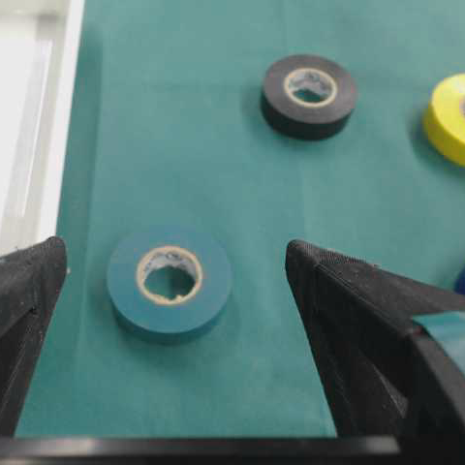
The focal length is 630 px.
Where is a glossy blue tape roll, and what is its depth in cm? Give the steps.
Location: (157, 319)
Edge pixels: (108, 284), (231, 284)
Apparent size = 231 - 108 = 123 px
True size ≈ 7.0 cm
Distance from the camera = focal length × true size / apparent size = 630 × 7.0 / 123 = 35.9 cm
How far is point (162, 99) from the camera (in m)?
0.458
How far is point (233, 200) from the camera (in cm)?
41.1
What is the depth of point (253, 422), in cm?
33.1
